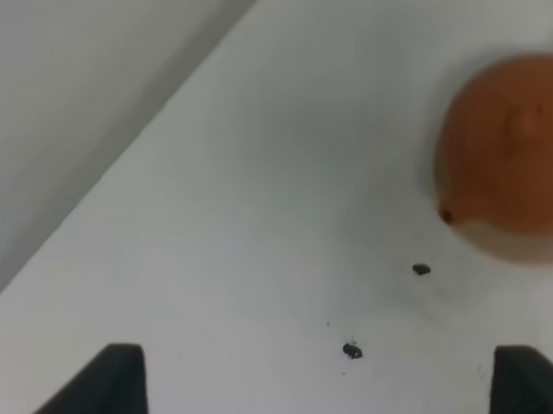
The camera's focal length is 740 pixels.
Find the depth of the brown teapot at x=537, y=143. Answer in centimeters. approx. 32.6 centimeters
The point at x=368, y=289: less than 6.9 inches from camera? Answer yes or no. no
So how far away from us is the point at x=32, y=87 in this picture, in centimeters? approx. 47.8 centimeters
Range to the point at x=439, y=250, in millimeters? approx. 407 millimeters
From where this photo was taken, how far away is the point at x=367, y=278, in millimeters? approx. 421 millimeters
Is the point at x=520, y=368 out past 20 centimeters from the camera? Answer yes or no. no
